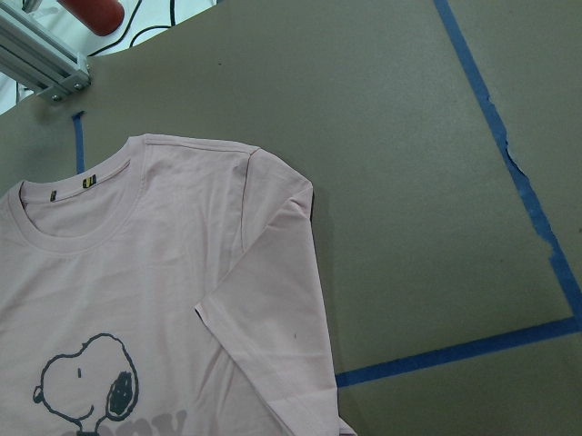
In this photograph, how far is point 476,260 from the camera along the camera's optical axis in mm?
305

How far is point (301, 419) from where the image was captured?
306mm

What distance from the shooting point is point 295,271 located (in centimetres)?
34.8

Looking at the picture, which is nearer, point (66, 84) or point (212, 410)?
point (212, 410)

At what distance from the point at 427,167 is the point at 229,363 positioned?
0.749 ft

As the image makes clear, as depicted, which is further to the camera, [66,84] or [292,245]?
[66,84]

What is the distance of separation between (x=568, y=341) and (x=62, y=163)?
50.8 cm

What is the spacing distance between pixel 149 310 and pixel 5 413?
18.8 cm

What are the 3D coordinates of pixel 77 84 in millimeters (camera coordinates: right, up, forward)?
(-247, 152, 484)

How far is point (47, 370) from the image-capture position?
0.408 meters

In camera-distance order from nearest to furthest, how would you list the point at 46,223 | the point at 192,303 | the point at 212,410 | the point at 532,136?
the point at 532,136, the point at 212,410, the point at 192,303, the point at 46,223

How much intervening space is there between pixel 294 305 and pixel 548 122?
0.240 meters

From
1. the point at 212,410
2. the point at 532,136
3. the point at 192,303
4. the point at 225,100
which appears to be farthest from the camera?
the point at 225,100

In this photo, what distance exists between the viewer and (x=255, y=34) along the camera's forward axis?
17.10 inches

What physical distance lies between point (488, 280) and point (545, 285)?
0.115ft

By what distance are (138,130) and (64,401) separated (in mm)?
277

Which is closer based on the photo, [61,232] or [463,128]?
[463,128]

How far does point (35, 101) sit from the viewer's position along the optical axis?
20.58 inches

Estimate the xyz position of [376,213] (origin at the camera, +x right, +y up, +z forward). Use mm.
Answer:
(69, 2, 340)

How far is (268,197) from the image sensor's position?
0.375m

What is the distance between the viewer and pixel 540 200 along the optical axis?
30.2 cm

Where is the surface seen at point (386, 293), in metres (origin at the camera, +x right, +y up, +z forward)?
(0.072, -0.059, 0.320)

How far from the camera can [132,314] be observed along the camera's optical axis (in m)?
0.392
